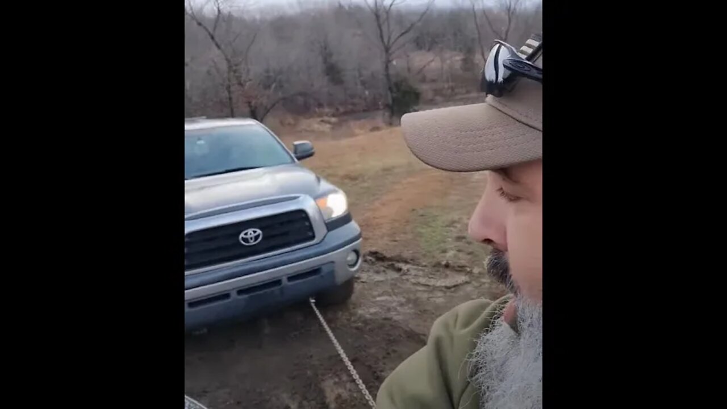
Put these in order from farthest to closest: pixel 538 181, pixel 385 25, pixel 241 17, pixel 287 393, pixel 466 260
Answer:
1. pixel 466 260
2. pixel 287 393
3. pixel 241 17
4. pixel 385 25
5. pixel 538 181

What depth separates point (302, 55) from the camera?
1982 millimetres

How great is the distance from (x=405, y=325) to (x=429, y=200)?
99 cm

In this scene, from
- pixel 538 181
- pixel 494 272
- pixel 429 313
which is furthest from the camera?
pixel 429 313

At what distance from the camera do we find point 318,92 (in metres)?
2.10

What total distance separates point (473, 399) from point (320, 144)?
200 cm

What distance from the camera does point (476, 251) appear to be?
2.41 meters

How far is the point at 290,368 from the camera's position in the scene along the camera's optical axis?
5.76 feet

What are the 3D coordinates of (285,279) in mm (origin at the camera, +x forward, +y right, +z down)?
(1674, -254, 247)

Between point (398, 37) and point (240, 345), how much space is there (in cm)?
124

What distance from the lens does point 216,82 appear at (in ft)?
7.97

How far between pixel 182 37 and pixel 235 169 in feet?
5.87

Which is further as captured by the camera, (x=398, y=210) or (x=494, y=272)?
(x=398, y=210)

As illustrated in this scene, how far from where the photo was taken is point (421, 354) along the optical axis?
0.78 metres

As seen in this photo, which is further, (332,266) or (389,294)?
(389,294)

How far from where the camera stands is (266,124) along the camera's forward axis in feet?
8.84

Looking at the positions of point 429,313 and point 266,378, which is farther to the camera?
point 429,313

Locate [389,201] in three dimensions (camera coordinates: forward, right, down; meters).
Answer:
(3.07, 0.16, -0.02)

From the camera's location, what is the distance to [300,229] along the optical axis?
1.87 m

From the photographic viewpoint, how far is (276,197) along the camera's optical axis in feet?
6.29

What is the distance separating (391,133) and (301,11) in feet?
1.65

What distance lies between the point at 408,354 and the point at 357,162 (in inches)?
44.5

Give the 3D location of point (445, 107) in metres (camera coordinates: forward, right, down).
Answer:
(0.64, 0.10, -0.12)
